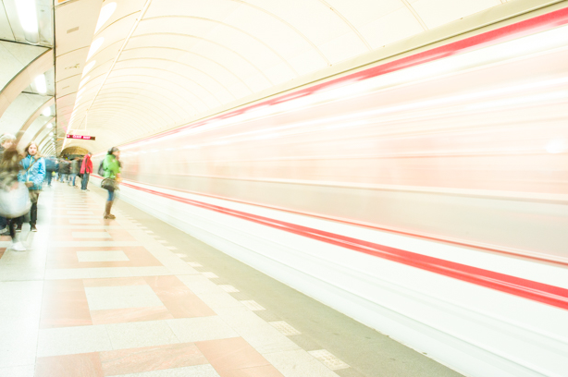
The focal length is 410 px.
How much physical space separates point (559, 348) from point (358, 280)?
6.08ft

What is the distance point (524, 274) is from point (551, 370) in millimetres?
532

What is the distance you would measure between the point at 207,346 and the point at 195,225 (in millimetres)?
5781

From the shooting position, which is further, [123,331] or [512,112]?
[123,331]

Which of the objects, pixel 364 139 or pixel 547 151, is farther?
pixel 364 139

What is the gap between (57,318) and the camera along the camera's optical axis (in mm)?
3578

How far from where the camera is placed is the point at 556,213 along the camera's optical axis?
2476mm

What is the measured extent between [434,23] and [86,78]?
10.1 m

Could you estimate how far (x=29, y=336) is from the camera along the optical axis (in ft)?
10.3

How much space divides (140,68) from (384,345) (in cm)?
1310

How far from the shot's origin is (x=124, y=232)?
870cm

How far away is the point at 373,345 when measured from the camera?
3650mm

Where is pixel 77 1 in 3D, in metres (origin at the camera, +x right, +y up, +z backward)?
(-2.56, 2.32, -4.70)

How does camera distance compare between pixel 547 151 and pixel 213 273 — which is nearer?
pixel 547 151

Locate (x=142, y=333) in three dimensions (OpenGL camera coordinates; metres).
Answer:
(-1.20, -1.21, -3.44)

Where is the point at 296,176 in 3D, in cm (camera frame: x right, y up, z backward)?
(16, 19, -558)

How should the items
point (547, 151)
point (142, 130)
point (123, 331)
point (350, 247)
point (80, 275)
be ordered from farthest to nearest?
point (142, 130)
point (80, 275)
point (350, 247)
point (123, 331)
point (547, 151)

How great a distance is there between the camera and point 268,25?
8.97 m

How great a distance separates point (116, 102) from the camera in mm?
20498

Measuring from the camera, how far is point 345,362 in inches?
129

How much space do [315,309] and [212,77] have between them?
405 inches

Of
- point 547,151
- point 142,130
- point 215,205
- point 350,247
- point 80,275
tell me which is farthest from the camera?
point 142,130

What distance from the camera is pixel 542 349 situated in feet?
8.29
